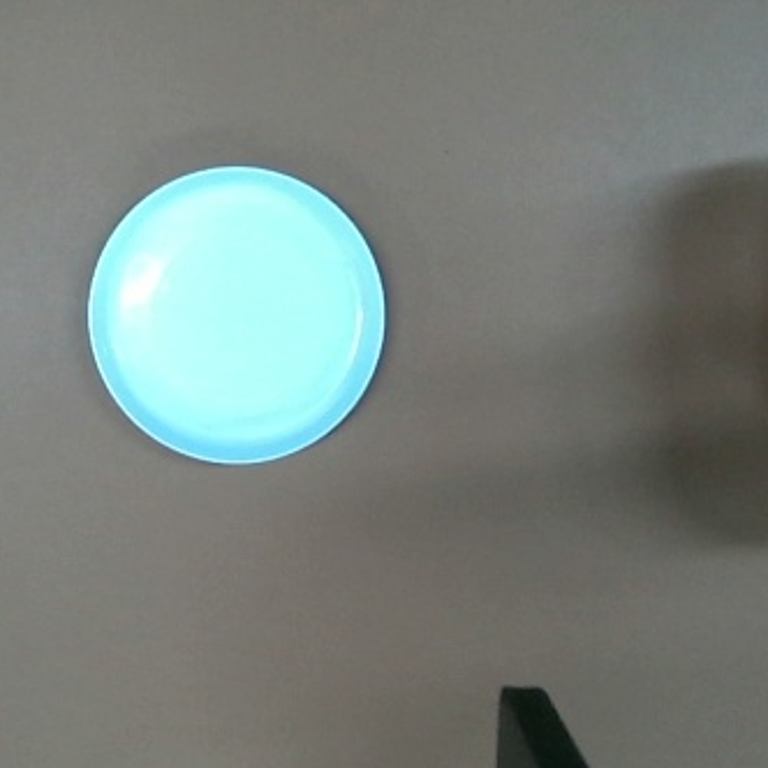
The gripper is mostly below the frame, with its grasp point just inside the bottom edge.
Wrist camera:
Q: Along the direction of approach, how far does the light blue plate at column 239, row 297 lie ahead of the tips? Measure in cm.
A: 41.8 centimeters
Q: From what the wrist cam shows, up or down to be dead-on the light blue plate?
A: Up
